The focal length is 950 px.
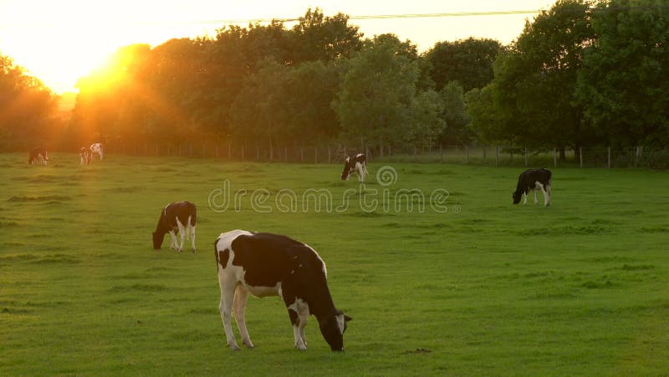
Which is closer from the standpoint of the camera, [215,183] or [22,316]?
[22,316]

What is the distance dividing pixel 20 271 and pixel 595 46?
50689mm

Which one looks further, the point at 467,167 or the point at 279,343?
the point at 467,167

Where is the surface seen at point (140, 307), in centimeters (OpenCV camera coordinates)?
(-394, 242, 1942)

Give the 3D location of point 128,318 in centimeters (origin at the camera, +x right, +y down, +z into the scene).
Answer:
(-391, 246, 1809)

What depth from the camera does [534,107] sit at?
2714 inches

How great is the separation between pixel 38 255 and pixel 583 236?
16850mm

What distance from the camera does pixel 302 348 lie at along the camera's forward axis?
15016 millimetres

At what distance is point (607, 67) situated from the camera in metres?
64.8

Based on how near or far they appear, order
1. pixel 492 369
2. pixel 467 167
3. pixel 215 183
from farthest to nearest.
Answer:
pixel 467 167
pixel 215 183
pixel 492 369

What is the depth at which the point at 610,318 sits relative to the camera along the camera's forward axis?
1712 cm

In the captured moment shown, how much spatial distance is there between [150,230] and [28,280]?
10920mm

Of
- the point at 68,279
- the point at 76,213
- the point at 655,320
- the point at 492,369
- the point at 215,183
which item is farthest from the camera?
the point at 215,183

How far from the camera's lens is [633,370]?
1329 centimetres

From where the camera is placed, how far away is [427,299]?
64.2 feet

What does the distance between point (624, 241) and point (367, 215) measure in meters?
11.5

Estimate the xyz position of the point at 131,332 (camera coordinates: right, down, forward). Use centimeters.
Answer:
(-355, 251, 1673)

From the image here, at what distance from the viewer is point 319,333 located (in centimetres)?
1648

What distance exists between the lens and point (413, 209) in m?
40.4

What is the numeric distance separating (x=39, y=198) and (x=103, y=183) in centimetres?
1168

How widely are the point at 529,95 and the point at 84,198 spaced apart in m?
35.2

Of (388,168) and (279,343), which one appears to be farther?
(388,168)

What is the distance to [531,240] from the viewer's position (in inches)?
1179
